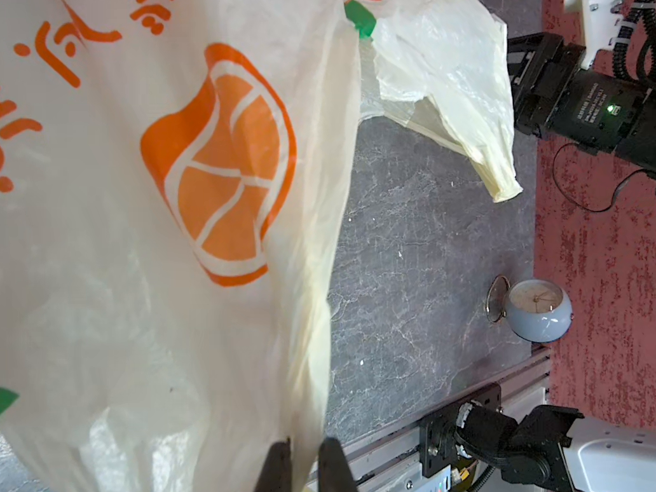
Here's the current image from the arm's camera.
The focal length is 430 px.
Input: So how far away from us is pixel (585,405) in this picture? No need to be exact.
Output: Approximately 81 centimeters.
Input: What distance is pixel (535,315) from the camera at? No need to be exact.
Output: About 63 centimeters.
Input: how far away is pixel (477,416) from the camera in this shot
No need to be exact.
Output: 59 centimeters or so.
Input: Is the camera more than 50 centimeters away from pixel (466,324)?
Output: Yes
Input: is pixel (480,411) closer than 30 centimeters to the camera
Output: No
